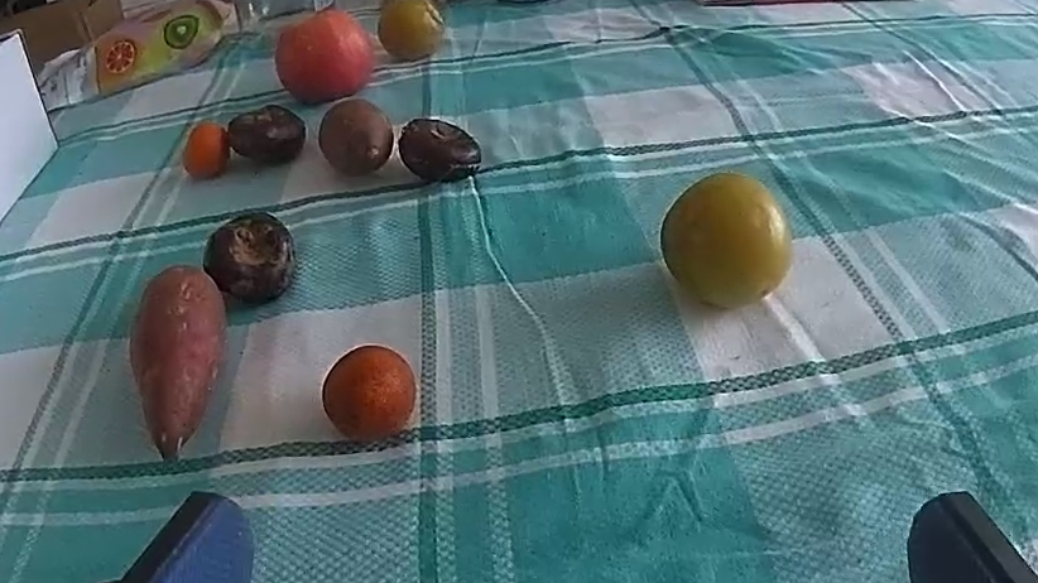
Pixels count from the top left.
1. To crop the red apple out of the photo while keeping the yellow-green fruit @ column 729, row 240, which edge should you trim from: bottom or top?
top
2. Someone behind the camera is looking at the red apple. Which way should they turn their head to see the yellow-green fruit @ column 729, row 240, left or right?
right
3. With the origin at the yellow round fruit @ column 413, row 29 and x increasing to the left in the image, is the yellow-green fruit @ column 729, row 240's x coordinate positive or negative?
negative
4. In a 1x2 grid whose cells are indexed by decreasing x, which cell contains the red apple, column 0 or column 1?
column 1
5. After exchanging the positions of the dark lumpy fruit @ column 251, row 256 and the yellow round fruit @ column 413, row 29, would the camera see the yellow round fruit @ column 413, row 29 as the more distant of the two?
no
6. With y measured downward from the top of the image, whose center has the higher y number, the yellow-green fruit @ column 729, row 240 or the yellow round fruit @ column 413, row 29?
the yellow-green fruit
